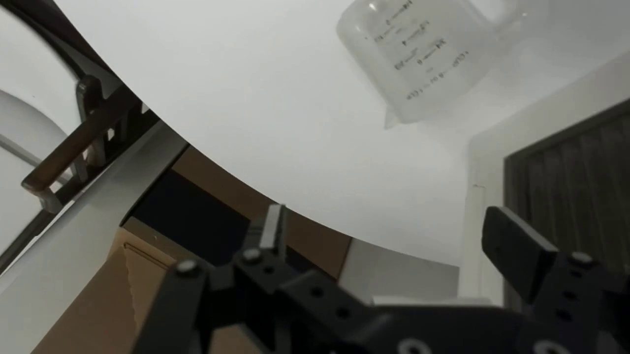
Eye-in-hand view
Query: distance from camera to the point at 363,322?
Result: 8.2 cm
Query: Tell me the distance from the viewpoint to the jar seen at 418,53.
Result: 29.5 cm
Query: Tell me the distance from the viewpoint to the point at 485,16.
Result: 25.8 cm
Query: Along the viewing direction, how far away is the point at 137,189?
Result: 117.1 cm
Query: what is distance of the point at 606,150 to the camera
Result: 21.3 cm
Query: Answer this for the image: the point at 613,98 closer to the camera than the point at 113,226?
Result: yes
